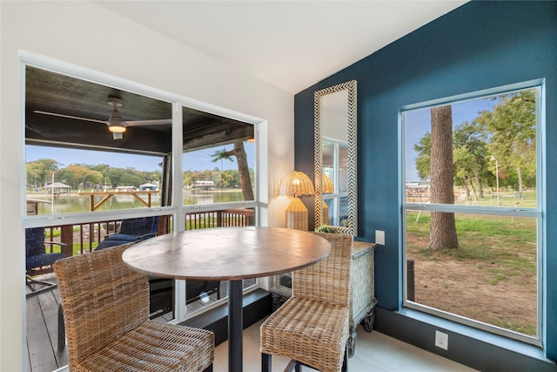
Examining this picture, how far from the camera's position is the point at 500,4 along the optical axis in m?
1.89

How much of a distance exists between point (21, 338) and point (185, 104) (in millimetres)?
1843

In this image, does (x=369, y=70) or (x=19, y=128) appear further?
(x=369, y=70)

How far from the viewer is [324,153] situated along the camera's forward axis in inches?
113

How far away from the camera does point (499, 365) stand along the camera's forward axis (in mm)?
1852

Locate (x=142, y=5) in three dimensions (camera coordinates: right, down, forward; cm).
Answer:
(-87, -115, 161)

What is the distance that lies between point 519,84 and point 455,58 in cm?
49

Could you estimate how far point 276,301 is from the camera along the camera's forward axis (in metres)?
2.67

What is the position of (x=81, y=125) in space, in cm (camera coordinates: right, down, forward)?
(-130, -40, 167)

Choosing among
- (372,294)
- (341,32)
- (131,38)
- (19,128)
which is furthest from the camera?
(372,294)

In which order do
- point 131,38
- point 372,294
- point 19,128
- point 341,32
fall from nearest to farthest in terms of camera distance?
point 19,128 < point 131,38 < point 341,32 < point 372,294

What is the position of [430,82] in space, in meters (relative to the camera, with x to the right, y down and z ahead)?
(1.34, -0.91, 2.22)

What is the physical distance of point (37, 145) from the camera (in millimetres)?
1509

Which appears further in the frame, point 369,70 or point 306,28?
point 369,70

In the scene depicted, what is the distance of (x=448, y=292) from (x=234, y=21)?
2.86 metres

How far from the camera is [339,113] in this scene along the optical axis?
272 cm

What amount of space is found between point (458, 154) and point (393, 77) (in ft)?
3.03

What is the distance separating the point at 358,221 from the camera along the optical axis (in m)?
2.66

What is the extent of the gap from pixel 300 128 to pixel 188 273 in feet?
8.12

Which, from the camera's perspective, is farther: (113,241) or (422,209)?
(422,209)

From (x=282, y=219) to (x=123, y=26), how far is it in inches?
89.8

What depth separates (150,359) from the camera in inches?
46.7

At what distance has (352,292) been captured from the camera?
6.93ft
